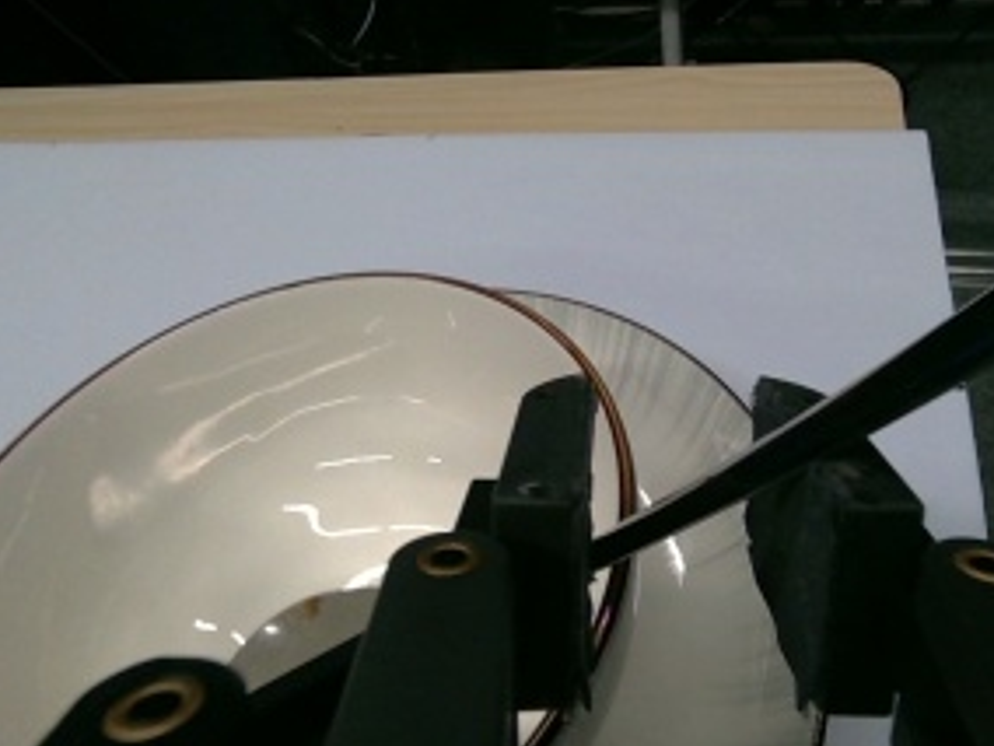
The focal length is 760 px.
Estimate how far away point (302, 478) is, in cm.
16.7
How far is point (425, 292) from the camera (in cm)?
15.0
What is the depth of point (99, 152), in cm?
35.8
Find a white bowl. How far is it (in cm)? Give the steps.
Location: (215, 492)
Opposite edges: (108, 369), (255, 632)
Apparent size = √((255 - 108)² + (632 - 369)²) = 301 px
Physical size ≈ 6.4 cm
Depth = focal length · physical size / apparent size = 760 · 6.4 / 301 = 16.2 cm
